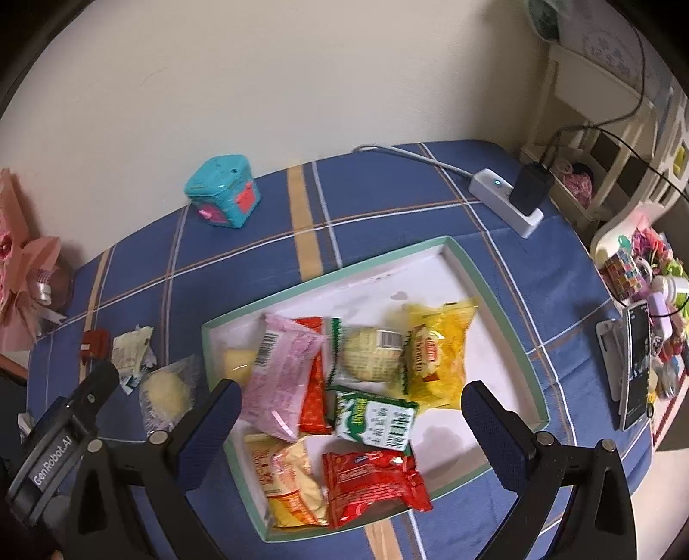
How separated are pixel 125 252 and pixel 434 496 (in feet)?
1.95

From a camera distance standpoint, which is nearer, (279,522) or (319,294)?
(279,522)

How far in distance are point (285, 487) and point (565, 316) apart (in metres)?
0.36

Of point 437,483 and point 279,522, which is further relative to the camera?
point 437,483

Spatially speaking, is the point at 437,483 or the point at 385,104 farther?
the point at 385,104

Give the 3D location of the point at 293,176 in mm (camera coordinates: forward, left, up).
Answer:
(389, 89, 205)

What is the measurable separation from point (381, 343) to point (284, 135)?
348 mm

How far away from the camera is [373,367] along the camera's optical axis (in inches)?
8.94

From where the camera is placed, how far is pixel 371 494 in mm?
160

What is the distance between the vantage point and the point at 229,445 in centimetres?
20.5

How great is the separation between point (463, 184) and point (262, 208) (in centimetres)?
31.0

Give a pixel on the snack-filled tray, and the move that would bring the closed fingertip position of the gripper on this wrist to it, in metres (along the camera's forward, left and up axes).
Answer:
(439, 287), offset (0.154, -0.100, 0.054)

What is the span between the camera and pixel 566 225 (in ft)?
1.04

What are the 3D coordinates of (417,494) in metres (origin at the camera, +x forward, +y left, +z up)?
(0.166, -0.054, -0.153)

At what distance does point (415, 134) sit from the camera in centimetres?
39.8

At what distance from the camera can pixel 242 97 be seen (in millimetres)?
273

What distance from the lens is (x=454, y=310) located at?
0.22 m

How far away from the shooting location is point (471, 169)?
14.77 inches
